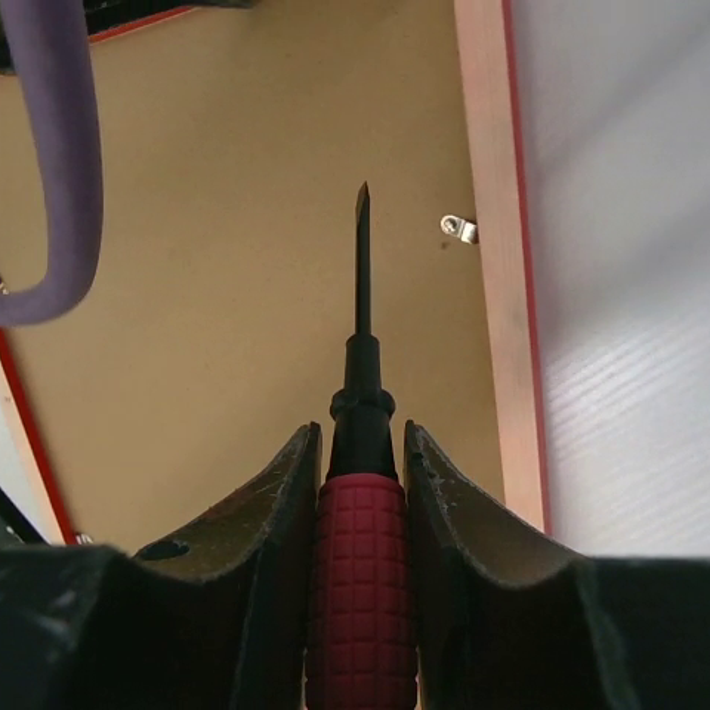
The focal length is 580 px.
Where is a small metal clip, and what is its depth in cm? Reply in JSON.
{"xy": [460, 228], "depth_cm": 22.8}
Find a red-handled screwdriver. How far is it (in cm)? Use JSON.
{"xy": [361, 642], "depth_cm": 10.1}
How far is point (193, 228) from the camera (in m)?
0.279
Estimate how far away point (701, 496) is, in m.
0.235
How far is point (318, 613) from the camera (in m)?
0.106
